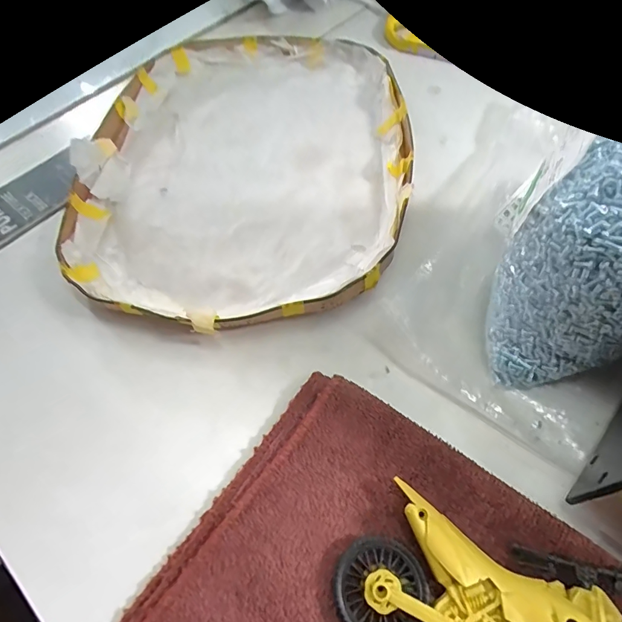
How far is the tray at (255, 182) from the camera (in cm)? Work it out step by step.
Edges: (73, 184), (413, 182)
True span ≈ 26.0 cm
Span in pixels = sqrt((413 - 73)^2 + (184 - 182)^2) = 340 px
Focal length ≈ 420 px
Depth = focal length * true span / span in pixels = 420 * 26.0 / 340 = 32.1 cm
